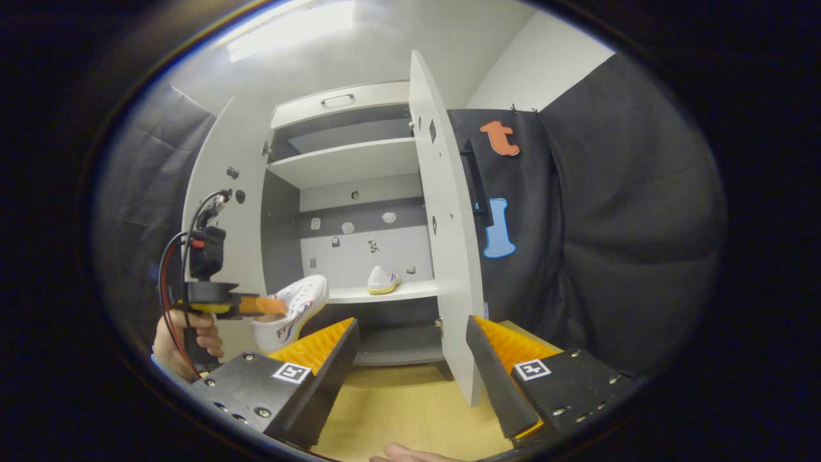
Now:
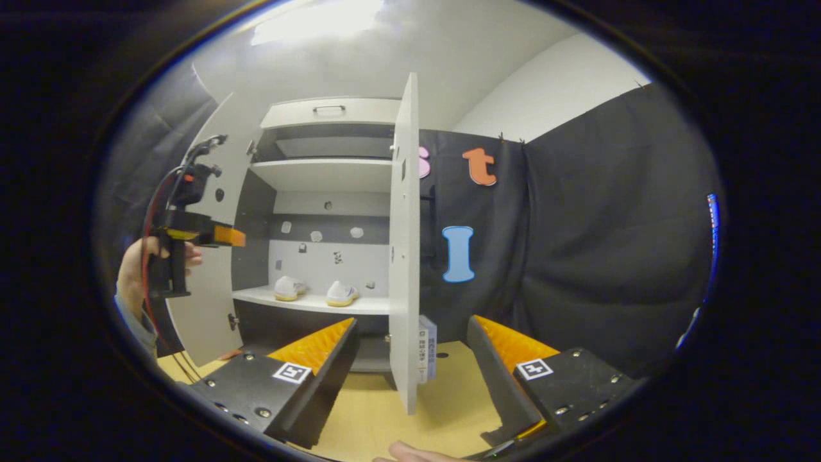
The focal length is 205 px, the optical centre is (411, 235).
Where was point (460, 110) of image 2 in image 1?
[466, 89]
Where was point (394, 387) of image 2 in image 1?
[449, 378]
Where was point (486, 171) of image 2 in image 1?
[507, 141]
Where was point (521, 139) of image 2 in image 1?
[533, 108]
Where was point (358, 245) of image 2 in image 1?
[393, 230]
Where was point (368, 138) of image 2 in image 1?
[383, 121]
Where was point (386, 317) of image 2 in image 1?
[434, 298]
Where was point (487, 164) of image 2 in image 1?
[507, 135]
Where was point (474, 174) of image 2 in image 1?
[496, 146]
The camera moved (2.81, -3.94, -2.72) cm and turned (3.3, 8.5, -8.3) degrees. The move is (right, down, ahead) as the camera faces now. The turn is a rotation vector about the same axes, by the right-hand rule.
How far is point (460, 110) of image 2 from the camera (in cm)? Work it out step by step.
Same point in image 1: (466, 89)
Lens distortion: too large to triangulate
Depth ≈ 192.2 cm
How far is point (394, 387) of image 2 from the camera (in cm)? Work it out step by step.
Same point in image 1: (449, 378)
Lens distortion: too large to triangulate
Depth ≈ 45.5 cm
